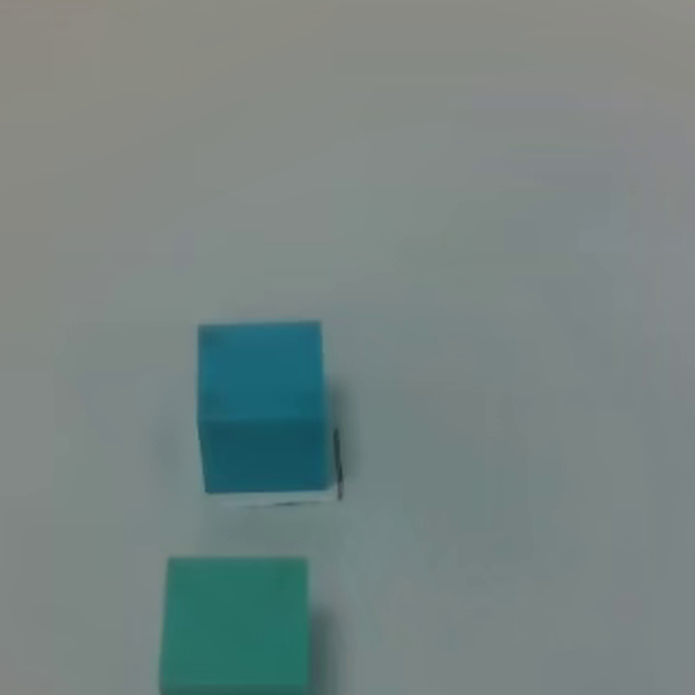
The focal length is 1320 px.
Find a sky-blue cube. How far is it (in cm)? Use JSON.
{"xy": [262, 404], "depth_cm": 41.0}
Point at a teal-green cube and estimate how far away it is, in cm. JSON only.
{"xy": [236, 650], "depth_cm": 36.1}
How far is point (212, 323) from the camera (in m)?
0.49
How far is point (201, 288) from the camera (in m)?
0.50
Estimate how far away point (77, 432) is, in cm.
45.5
